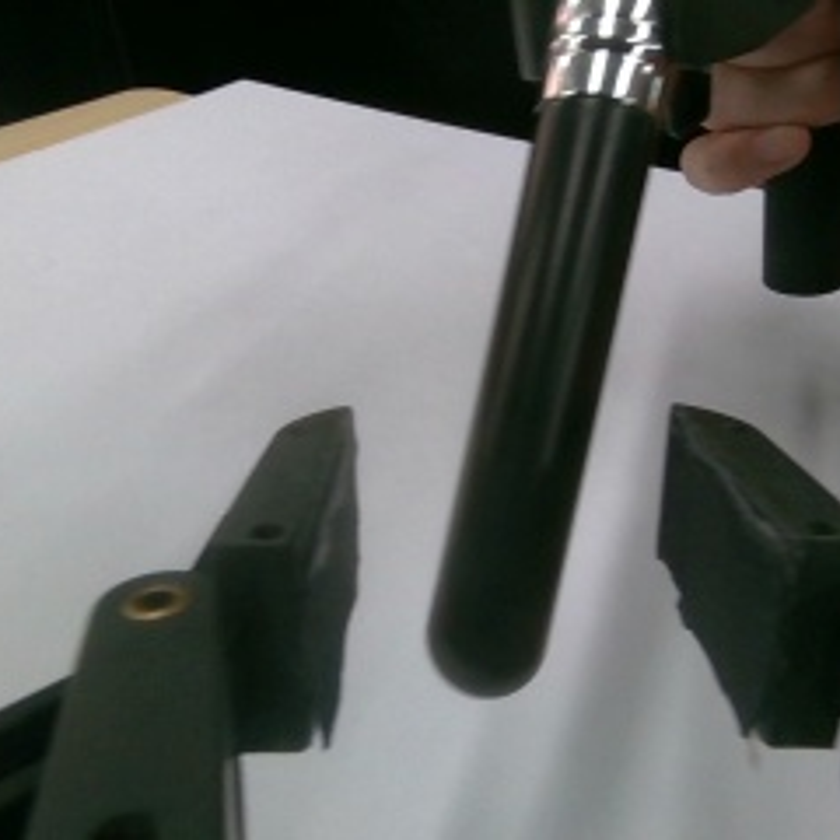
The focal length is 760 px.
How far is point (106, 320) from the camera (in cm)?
30.8
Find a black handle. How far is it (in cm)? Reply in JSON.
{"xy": [544, 383], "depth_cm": 9.5}
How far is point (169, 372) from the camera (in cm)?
28.3
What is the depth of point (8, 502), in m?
0.224
